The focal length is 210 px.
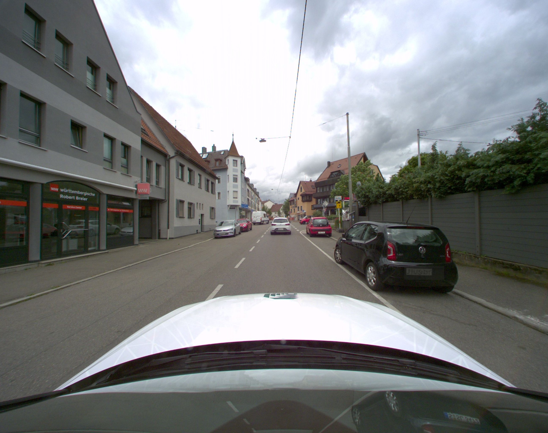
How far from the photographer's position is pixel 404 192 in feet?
29.3

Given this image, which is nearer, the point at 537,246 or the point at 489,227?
the point at 537,246

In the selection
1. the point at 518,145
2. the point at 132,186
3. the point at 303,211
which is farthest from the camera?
the point at 303,211

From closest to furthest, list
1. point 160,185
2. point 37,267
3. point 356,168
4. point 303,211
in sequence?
point 37,267 → point 160,185 → point 356,168 → point 303,211

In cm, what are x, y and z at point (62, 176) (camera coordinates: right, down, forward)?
(-830, -147, 789)

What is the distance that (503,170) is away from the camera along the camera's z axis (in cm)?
489

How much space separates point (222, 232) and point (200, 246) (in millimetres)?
4357

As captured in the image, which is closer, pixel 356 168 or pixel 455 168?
pixel 455 168

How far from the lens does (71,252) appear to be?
349 inches

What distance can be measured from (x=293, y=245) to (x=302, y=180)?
169 feet

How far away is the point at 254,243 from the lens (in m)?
11.9

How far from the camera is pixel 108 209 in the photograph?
33.5 feet

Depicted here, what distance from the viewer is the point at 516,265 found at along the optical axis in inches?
191

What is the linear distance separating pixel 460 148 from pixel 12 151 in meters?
14.3

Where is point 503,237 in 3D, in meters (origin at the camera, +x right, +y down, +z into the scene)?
(5.75, 0.56, 5.23)

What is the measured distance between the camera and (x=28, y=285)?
5.22 meters

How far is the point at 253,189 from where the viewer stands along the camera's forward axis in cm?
7193

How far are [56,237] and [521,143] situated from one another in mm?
16907

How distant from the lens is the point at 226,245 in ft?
38.0

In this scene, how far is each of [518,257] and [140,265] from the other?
36.9 feet

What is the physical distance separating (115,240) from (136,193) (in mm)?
2893

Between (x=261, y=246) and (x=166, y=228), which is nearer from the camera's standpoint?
(x=261, y=246)

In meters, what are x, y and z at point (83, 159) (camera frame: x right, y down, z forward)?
(-8.32, -2.35, 8.77)
